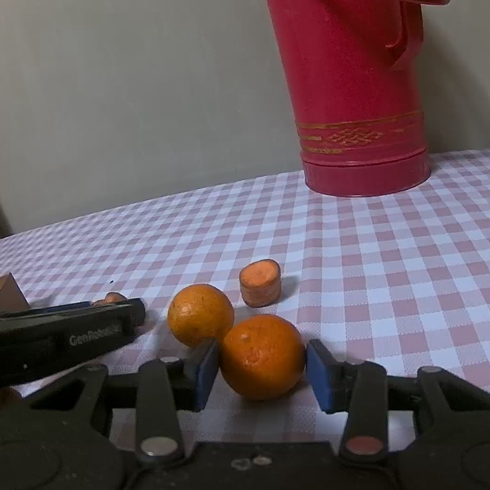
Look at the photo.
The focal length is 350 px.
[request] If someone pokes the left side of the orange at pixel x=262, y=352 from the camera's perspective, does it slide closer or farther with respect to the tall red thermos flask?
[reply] Closer.
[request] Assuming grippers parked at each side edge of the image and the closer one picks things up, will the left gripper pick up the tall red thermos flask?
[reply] No.
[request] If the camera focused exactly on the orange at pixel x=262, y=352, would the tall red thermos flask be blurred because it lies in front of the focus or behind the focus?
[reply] Behind the focus.
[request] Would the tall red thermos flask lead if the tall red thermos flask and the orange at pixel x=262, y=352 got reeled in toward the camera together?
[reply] No.
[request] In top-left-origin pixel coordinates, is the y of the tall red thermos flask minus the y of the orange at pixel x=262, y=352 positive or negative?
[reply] Negative.
